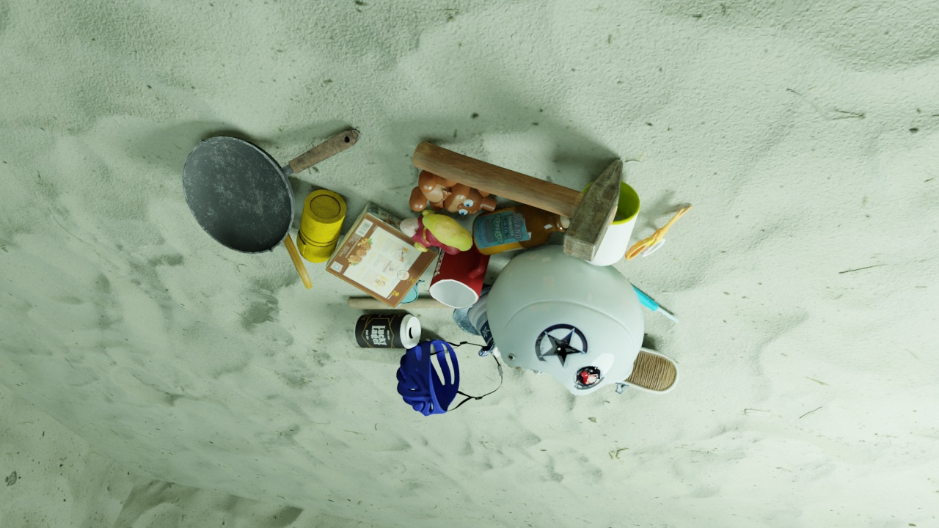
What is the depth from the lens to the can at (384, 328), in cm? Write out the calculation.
Opposite edges: (354, 330), (421, 330)
Real span across the view ≈ 13.9 cm
Apparent span = 421 - 354 = 67 px
Focal length ≈ 670 px
Depth = focal length * real span / apparent span = 670 * 13.9 / 67 = 139.0 cm
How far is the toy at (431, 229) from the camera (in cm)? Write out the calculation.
Opposite edges: (399, 228), (470, 235)
Real span across the view ≈ 11.4 cm
Apparent span = sqrt((470 - 399)^2 + (235 - 228)^2) = 71 px
Depth = focal length * real span / apparent span = 670 * 11.4 / 71 = 107.6 cm
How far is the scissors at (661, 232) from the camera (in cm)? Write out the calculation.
Opposite edges: (625, 257), (691, 205)
Real span across the view ≈ 12.6 cm
Apparent span = sqrt((691 - 625)^2 + (257 - 205)^2) = 84 px
Depth = focal length * real span / apparent span = 670 * 12.6 / 84 = 100.5 cm
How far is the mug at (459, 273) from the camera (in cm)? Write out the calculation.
Opposite edges: (474, 244), (455, 308)
Real span across the view ≈ 11.3 cm
Apparent span = sqrt((474 - 455)^2 + (308 - 244)^2) = 67 px
Depth = focal length * real span / apparent span = 670 * 11.3 / 67 = 113.0 cm
